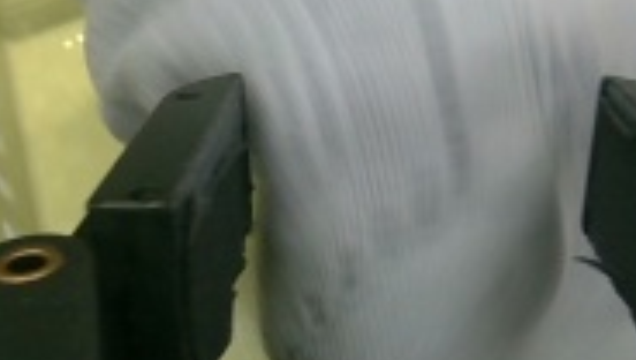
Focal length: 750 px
Depth of the point at (x=288, y=164) from the viewer? (in meters)
Answer:
0.110 meters
Depth of the point at (x=399, y=244) from the viewer? (in meters)
Answer:
0.114 meters
Depth of the point at (x=413, y=205) from the viewer? (in meters)
Answer:
0.114 meters
Depth of the point at (x=492, y=257) from the viewer? (in meters)
Answer:
0.117 meters
Depth of the point at (x=22, y=327) from the viewer? (in meters)
Answer:
0.068 meters
Depth of the point at (x=67, y=278) from the viewer? (in meters)
Answer:
0.073 meters
Is the point at (x=160, y=233) at less than 0.04 meters from the camera?
Answer:
no
